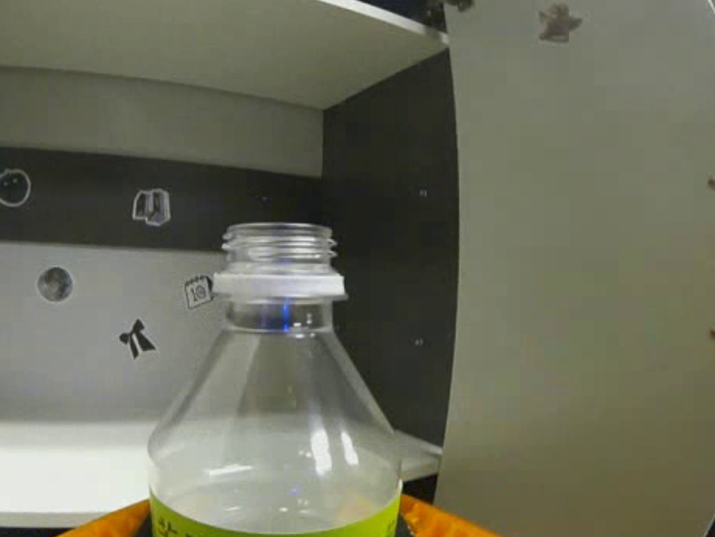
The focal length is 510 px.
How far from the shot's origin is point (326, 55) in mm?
490

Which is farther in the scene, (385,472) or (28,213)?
(28,213)

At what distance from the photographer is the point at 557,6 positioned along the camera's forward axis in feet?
1.083

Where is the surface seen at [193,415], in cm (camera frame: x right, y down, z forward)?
(-3.5, 3.7, 10.0)

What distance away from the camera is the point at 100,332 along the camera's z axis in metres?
0.501

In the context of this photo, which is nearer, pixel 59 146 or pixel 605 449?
pixel 605 449

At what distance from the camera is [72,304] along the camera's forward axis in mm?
483

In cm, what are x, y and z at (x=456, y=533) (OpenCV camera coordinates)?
(2.9, 7.8, 11.2)

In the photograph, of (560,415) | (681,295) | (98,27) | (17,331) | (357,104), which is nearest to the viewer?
(681,295)

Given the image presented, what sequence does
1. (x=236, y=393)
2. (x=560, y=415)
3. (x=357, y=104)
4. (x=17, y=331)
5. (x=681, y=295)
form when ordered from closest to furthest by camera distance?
(x=236, y=393) < (x=681, y=295) < (x=560, y=415) < (x=17, y=331) < (x=357, y=104)

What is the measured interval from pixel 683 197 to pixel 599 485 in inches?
8.80

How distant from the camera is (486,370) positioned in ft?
1.303

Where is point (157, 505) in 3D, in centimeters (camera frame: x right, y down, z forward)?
(-4.2, 6.0, 9.2)

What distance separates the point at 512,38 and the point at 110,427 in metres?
0.570

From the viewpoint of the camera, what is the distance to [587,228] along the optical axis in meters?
0.327

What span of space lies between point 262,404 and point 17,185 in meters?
0.514

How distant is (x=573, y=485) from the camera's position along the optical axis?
31.3 cm

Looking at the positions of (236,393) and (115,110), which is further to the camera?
(115,110)

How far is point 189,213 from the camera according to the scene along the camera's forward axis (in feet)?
1.831

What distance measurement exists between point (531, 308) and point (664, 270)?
0.377ft

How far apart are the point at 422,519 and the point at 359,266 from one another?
0.466 m

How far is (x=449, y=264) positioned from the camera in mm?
452

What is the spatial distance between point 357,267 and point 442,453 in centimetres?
26.0
